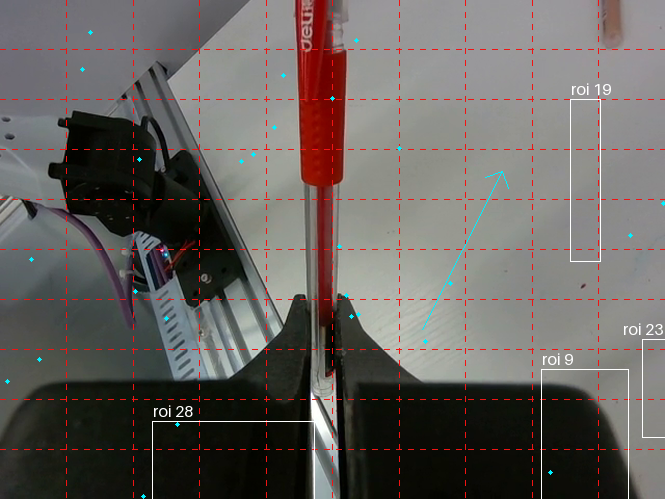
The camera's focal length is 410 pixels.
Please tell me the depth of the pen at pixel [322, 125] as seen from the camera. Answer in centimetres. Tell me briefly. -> 8.5 cm or so.
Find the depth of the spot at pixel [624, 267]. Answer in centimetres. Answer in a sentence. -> Its depth is about 26.0 cm.
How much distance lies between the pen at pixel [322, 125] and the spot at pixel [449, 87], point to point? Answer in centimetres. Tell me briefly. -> About 32.2 cm apart.
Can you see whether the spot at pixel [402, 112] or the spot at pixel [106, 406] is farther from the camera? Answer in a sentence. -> The spot at pixel [402, 112] is deeper.
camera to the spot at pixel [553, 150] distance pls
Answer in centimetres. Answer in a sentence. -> Its depth is about 30.4 cm.
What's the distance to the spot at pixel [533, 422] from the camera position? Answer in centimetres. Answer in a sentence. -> It's roughly 3.3 cm from the lens.
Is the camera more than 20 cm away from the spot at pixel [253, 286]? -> yes
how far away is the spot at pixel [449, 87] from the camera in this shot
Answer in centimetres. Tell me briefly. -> 36.3 cm, roughly.
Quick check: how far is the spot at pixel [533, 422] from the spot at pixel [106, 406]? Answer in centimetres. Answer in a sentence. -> It comes to 3.5 cm.
